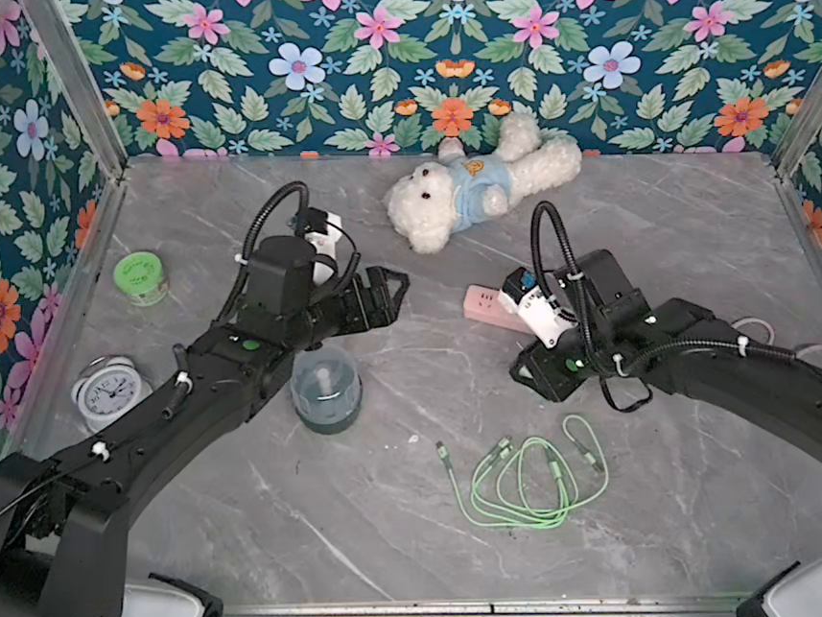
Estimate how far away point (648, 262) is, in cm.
109.7
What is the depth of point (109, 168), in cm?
124.5
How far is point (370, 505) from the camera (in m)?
0.87
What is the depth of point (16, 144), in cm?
99.9
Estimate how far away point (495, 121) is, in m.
1.20
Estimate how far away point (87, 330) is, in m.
1.02
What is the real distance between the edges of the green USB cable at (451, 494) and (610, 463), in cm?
20.0
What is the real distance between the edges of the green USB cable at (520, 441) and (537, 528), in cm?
10.5
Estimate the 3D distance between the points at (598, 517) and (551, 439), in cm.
10.7
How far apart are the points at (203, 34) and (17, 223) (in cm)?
38.5
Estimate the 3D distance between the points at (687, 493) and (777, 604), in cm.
23.5
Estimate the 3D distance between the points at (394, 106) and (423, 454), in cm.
56.9
